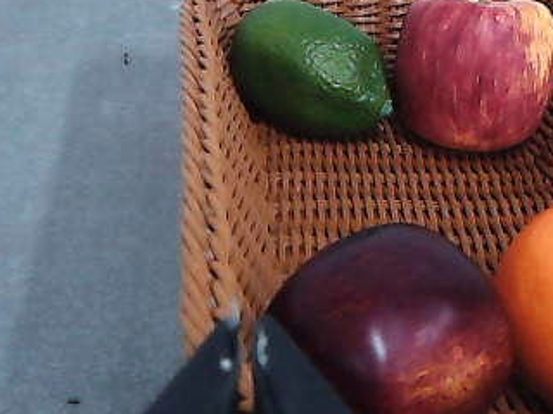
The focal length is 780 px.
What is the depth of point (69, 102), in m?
0.42
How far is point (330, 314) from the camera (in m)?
0.20
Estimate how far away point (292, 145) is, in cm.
37.0
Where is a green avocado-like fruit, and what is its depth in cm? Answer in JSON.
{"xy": [306, 68], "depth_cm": 34.8}
